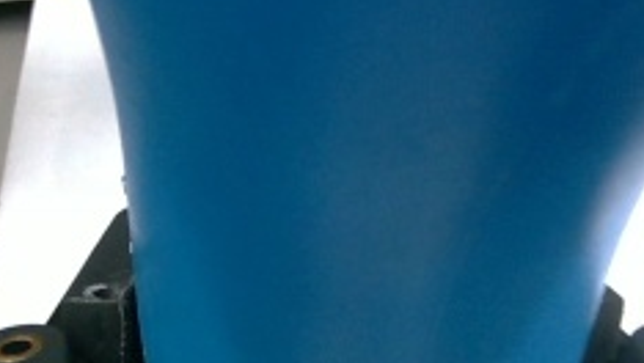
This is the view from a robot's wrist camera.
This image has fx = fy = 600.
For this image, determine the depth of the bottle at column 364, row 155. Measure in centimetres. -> 4.8cm
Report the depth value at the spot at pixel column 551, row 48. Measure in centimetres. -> 4.4cm
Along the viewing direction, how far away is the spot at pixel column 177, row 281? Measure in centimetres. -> 6.0cm
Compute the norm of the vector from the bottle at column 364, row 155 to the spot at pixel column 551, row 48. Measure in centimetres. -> 1.5cm
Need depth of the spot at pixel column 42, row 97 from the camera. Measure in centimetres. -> 35.0cm
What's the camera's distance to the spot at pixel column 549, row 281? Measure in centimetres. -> 5.9cm
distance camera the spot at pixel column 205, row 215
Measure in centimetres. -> 5.4cm
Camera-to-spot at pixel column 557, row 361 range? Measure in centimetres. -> 6.8cm
